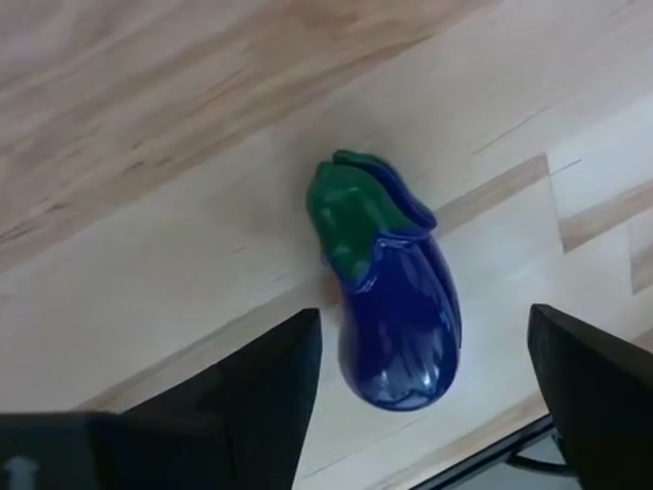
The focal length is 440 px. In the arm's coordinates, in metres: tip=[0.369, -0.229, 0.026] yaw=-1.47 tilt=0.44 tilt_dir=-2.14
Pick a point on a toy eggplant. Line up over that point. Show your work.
Toy eggplant: pixel (392, 306)
Going straight down, the gripper lands at: (422, 324)
Offset right in the image ≈ -0.006 m
Offset up in the image ≈ 0.006 m
Image right, in the arm's axes = (cos(yaw), sin(yaw)) = (cos(-1.47), sin(-1.47)) = (0.101, -0.995)
Image up, in the arm's axes = (-sin(yaw), cos(yaw)) = (0.995, 0.101)
Move = offset right × image right + offset up × image up = -0.006 × (0.101, -0.995) + 0.006 × (0.995, 0.101) = (0.005, 0.007) m
Goal = tip + move = (0.369, -0.229) + (0.005, 0.007) = (0.374, -0.222) m
Length of the move = √(0.005² + 0.007²) = 0.009 m
Already lined up (within 0.02 m)? 0.009 < 0.02, so yes
